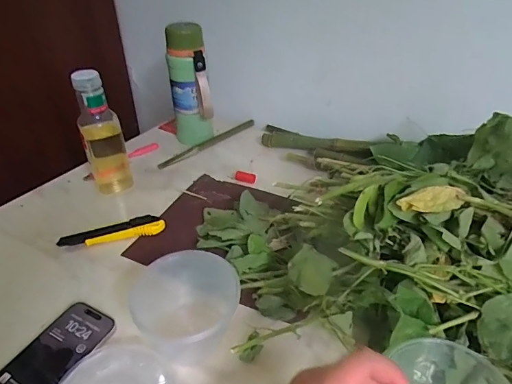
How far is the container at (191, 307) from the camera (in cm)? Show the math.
Opposite edges: (221, 257), (154, 347)
Physical span across the line of sight ~ 12.4 cm
Apparent span = sqrt((221 - 154)**2 + (347 - 257)**2) = 112 px
Focal length ~ 390 px
Depth = focal length * physical span / apparent span = 390 * 12.4 / 112 = 43.2 cm
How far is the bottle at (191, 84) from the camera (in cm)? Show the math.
Opposite edges: (179, 21), (196, 144)
Physical span across the line of sight ~ 24.3 cm
Apparent span = sqrt((196 - 179)**2 + (144 - 21)**2) = 124 px
Depth = focal length * physical span / apparent span = 390 * 24.3 / 124 = 76.4 cm
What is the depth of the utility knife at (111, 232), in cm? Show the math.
Opposite edges: (58, 240), (165, 222)
Physical span across the line of sight ~ 16.4 cm
Apparent span = sqrt((165 - 58)**2 + (240 - 222)**2) = 109 px
Depth = focal length * physical span / apparent span = 390 * 16.4 / 109 = 58.7 cm
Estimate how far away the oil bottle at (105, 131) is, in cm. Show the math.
Opposite edges: (82, 69), (118, 191)
Physical span across the line of sight ~ 21.5 cm
Apparent span = sqrt((118 - 82)**2 + (191 - 69)**2) = 127 px
Depth = focal length * physical span / apparent span = 390 * 21.5 / 127 = 66.0 cm
